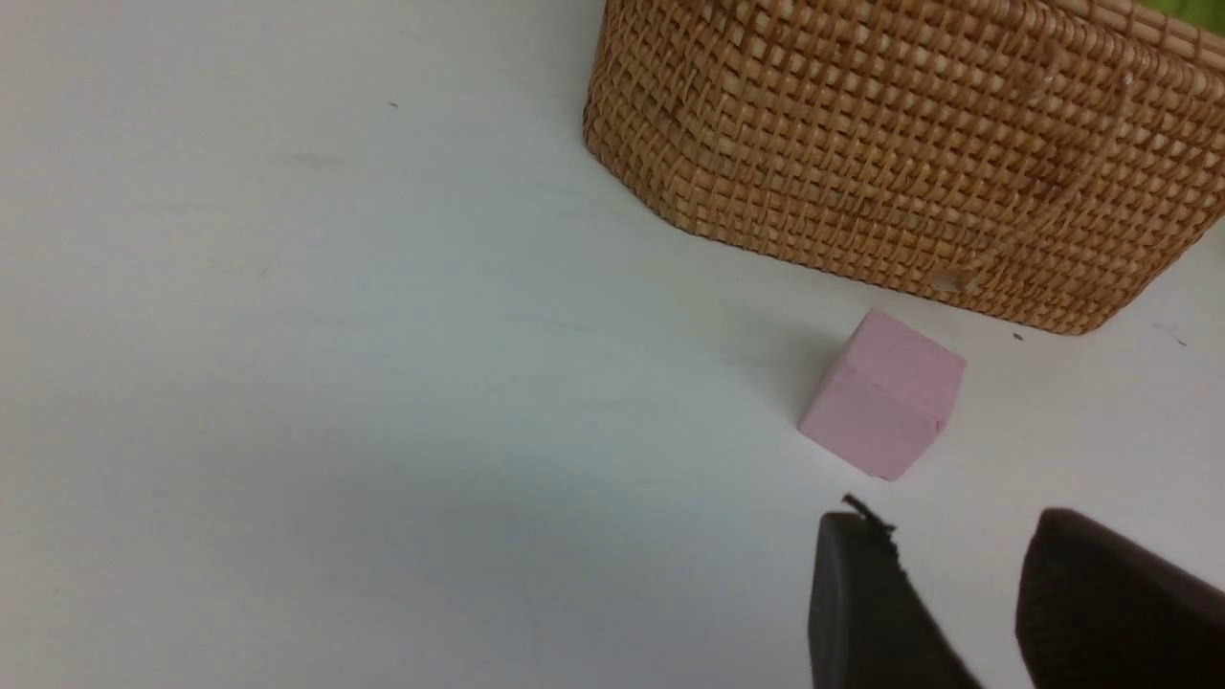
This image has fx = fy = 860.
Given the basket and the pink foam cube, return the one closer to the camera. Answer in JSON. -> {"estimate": "pink foam cube"}
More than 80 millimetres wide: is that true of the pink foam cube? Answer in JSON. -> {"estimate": false}
